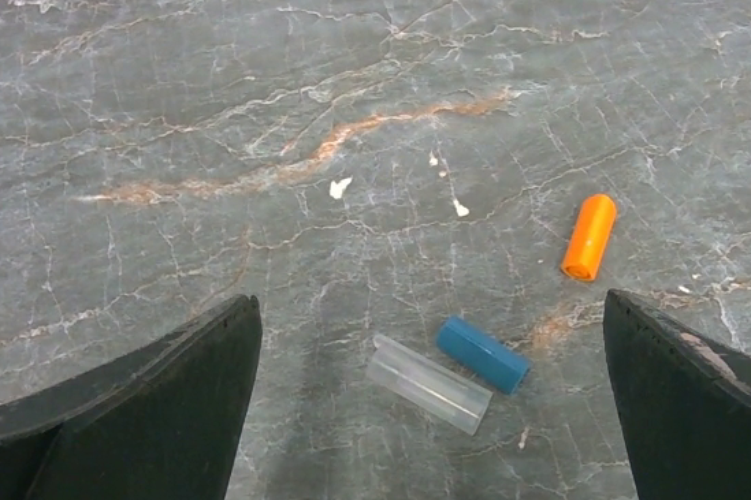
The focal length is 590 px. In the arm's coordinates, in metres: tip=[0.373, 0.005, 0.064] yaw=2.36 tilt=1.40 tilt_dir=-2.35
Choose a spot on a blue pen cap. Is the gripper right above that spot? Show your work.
Blue pen cap: pixel (467, 344)
Spot straight below the gripper: (434, 364)
Error right in the picture ≈ 0.011 m
Error up in the picture ≈ 0.005 m
Picture right, in the arm's axes = (cos(yaw), sin(yaw)) = (cos(2.36), sin(2.36)) = (-0.710, 0.704)
Picture up, in the arm's axes = (-sin(yaw), cos(yaw)) = (-0.704, -0.710)
Move = error right × picture right + error up × picture up = 0.011 × (-0.710, 0.704) + 0.005 × (-0.704, -0.710) = (-0.011, 0.004) m
Target = tip + move = (0.373, 0.005) + (-0.011, 0.004) = (0.362, 0.009) m
Length of the move = √((-0.011)² + 0.004²) = 0.012 m
Lined up (within 0.02 m)? 0.012 < 0.02, so yes
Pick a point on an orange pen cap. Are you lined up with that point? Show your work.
Orange pen cap: pixel (597, 215)
Spot straight below the gripper: (434, 364)
Error right in the picture ≈ 0.058 m
Error up in the picture ≈ 0.052 m
Picture right, in the arm's axes = (cos(yaw), sin(yaw)) = (cos(2.36), sin(2.36)) = (-0.710, 0.704)
Picture up, in the arm's axes = (-sin(yaw), cos(yaw)) = (-0.704, -0.710)
Move = error right × picture right + error up × picture up = 0.058 × (-0.710, 0.704) + 0.052 × (-0.704, -0.710) = (-0.078, 0.004) m
Target = tip + move = (0.373, 0.005) + (-0.078, 0.004) = (0.295, 0.009) m
Length of the move = √((-0.078)² + 0.004²) = 0.078 m
Lined up (within 0.02 m)? 0.078 ≥ 0.02, so no
